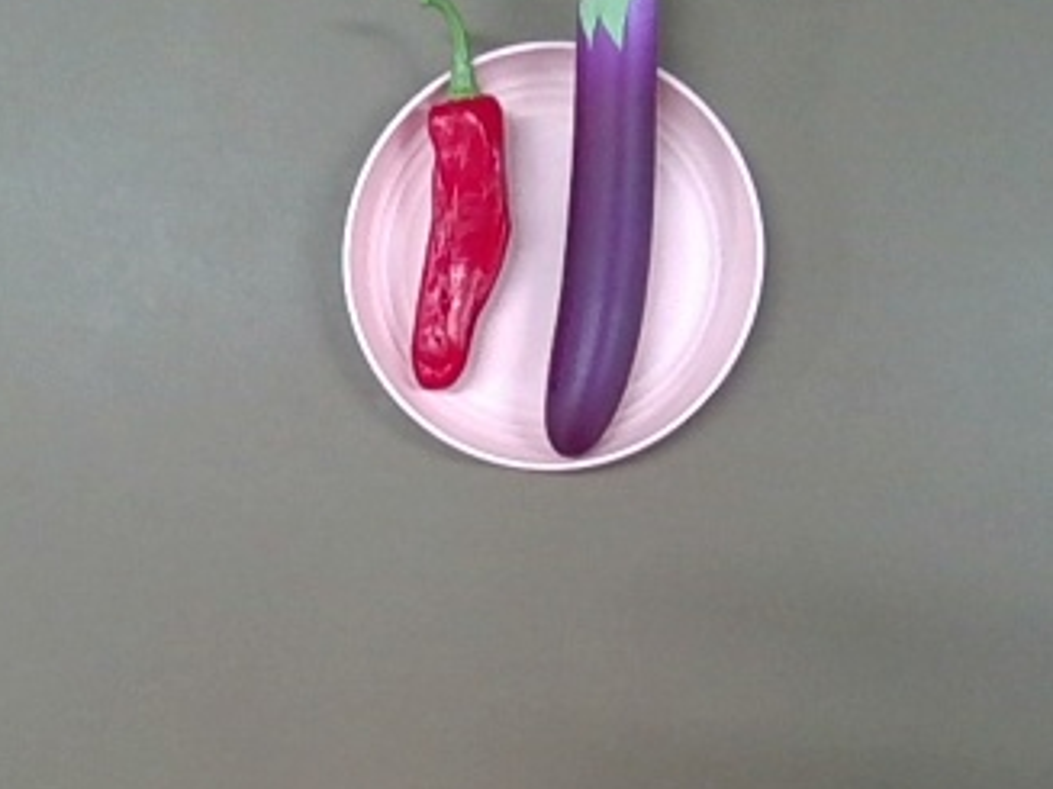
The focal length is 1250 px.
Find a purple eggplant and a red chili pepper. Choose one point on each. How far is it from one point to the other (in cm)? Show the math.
Purple eggplant: pixel (603, 288), depth ≈ 56.7 cm
Red chili pepper: pixel (468, 127), depth ≈ 56.8 cm
Difference across the image ≈ 9.6 cm
Depth difference = 56.8 − 56.7 = 0.1 cm
Straight-line distance = √(difference across the image² + depth difference²) = √(9.6² + 0.1²) = 9.6 cm
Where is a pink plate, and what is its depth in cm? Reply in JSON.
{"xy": [713, 230], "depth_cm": 59.9}
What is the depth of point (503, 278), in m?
0.612
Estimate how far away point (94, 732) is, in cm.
66.4
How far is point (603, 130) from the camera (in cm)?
55.2
